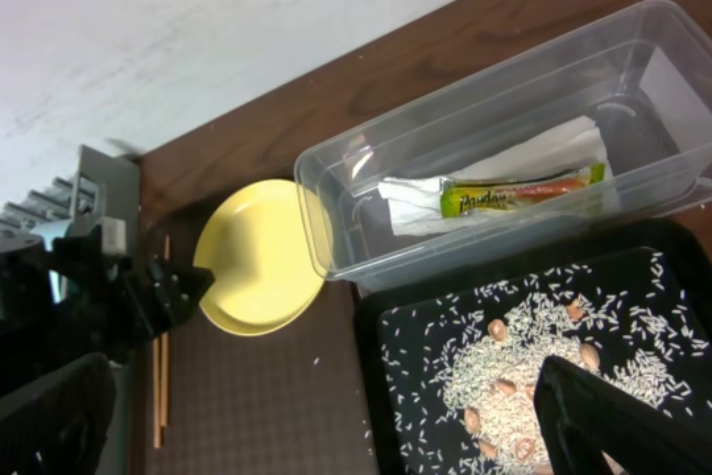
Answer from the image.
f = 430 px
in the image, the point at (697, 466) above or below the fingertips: below
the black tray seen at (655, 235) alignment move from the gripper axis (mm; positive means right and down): 268, 69
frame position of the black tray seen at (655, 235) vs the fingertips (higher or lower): higher
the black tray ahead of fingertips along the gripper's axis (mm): 238
